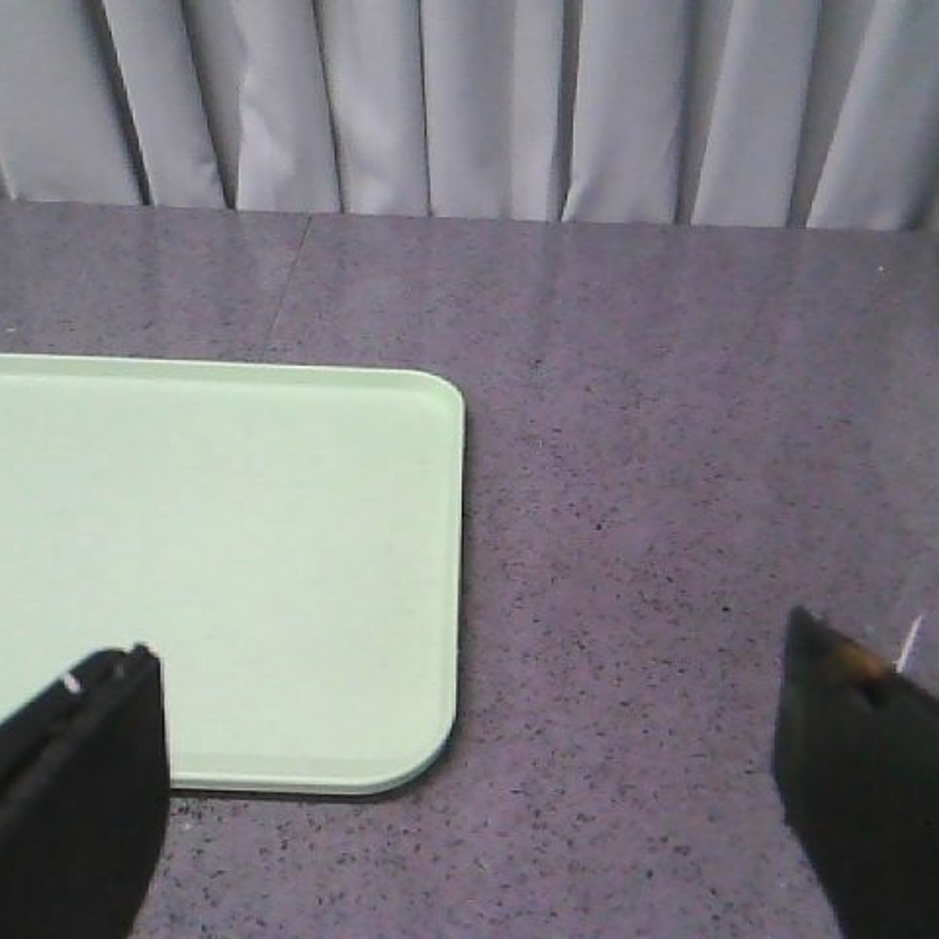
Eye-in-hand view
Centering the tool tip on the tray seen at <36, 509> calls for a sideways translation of 19.4 centimeters to the left.
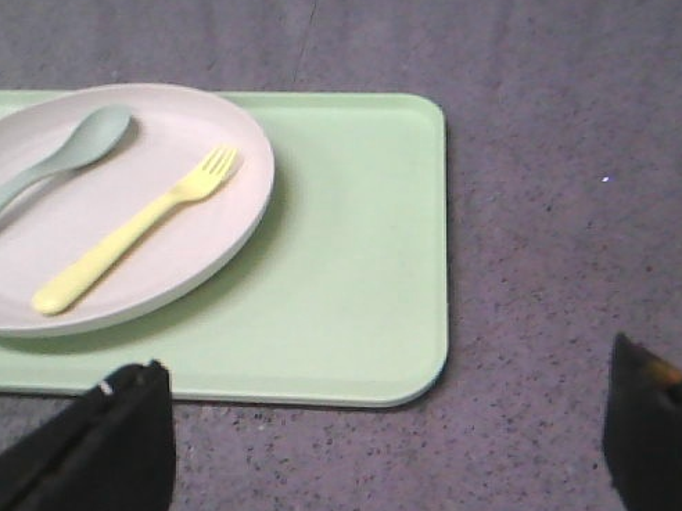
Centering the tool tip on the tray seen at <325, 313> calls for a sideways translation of 3.0 centimeters to the left.
